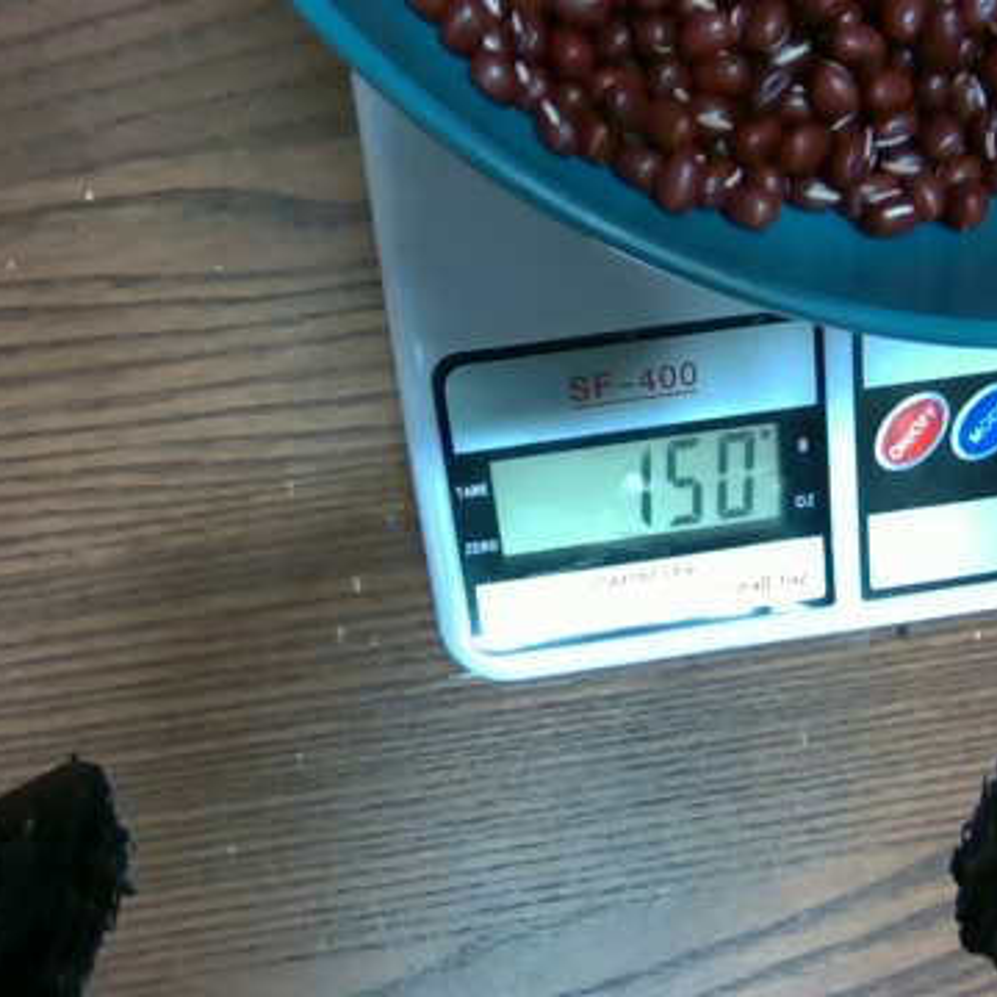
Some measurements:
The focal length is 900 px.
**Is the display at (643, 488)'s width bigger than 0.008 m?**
yep

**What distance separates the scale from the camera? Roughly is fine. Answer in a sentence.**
It's roughly 0.16 m from the lens.

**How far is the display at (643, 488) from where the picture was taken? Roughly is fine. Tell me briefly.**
Looks like 0.16 m.

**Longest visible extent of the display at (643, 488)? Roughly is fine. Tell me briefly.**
Roughly 0.05 m.

